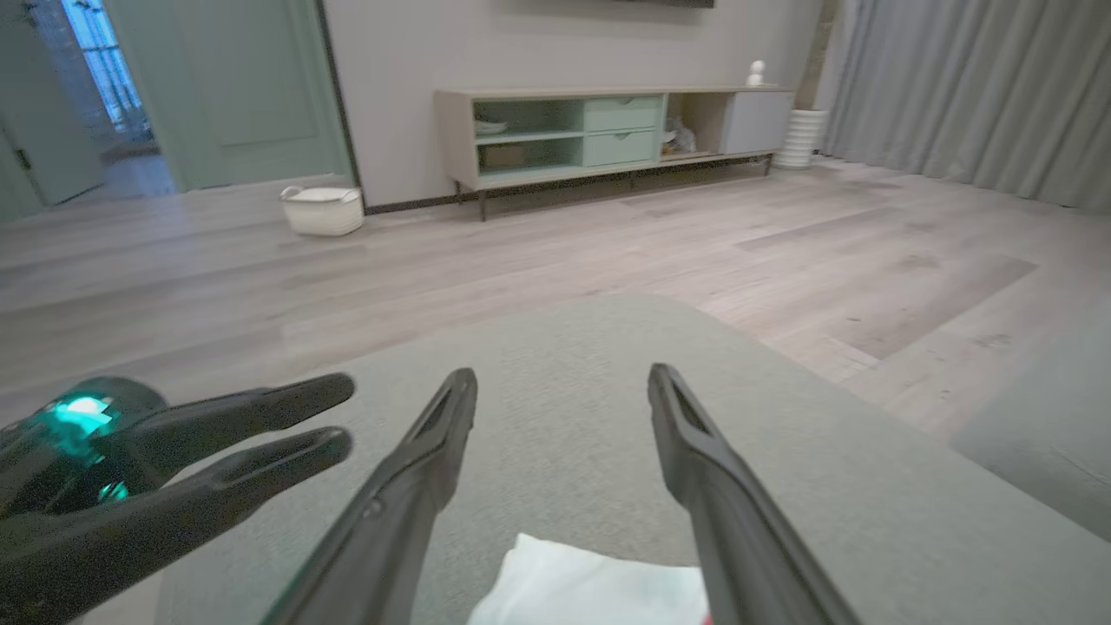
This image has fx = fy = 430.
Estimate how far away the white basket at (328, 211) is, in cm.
167.7
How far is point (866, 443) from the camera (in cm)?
29.3
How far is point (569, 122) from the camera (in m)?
1.96
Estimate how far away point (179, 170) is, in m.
2.29
